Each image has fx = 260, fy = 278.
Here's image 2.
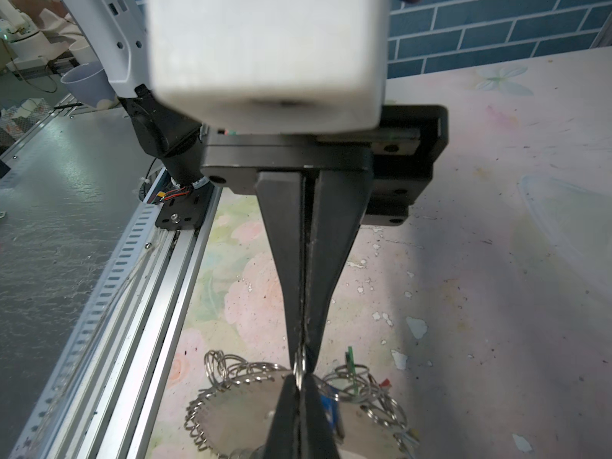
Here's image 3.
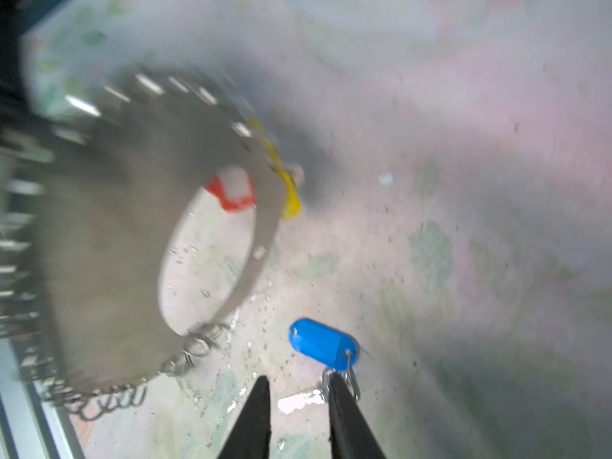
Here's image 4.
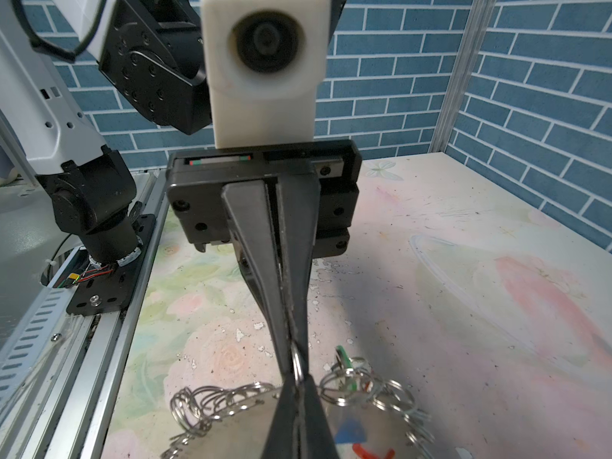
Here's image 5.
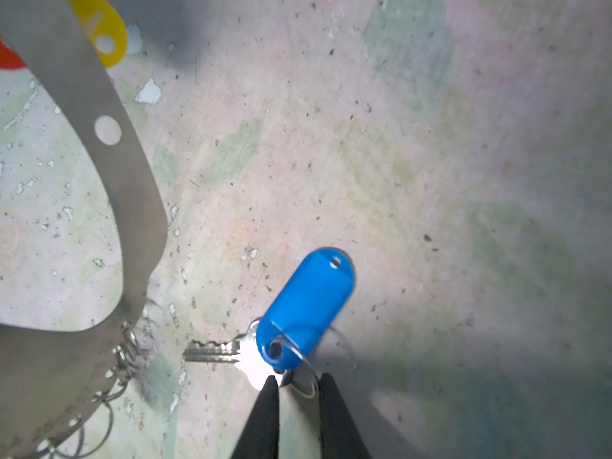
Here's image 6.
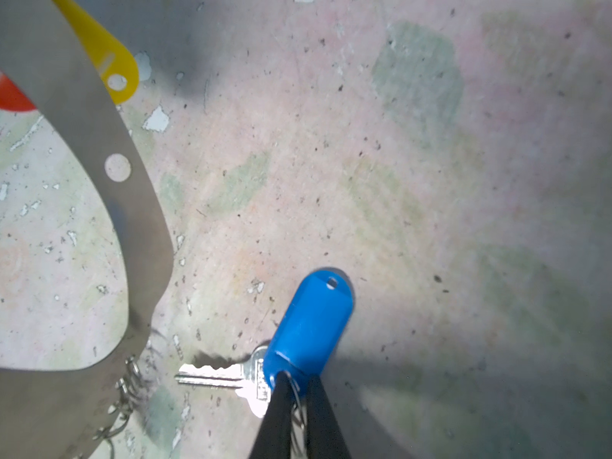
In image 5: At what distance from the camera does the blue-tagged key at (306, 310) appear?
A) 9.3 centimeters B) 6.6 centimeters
A

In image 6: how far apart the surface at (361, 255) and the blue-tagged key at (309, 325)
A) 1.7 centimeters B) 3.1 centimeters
B

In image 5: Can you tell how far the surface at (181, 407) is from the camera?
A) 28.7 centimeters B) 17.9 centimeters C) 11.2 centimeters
C

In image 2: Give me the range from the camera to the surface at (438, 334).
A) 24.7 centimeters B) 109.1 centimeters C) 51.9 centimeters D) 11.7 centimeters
A

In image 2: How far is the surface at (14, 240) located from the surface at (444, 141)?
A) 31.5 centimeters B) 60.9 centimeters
B

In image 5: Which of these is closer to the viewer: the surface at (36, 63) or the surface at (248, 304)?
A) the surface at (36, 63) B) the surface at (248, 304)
A

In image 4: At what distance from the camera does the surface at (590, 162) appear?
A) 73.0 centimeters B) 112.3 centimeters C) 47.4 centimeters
C

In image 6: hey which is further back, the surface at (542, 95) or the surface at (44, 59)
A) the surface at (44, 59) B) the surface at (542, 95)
B

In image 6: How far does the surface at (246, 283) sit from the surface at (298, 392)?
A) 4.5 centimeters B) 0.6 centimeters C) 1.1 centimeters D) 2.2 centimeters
A

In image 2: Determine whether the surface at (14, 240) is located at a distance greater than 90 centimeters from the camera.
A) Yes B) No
B

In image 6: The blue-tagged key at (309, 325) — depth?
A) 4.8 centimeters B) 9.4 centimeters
B

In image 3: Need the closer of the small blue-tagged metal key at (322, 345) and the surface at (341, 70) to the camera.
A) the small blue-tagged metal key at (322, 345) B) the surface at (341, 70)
A

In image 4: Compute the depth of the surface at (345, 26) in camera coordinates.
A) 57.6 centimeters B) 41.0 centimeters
A

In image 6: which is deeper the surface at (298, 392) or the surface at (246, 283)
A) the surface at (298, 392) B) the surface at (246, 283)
B

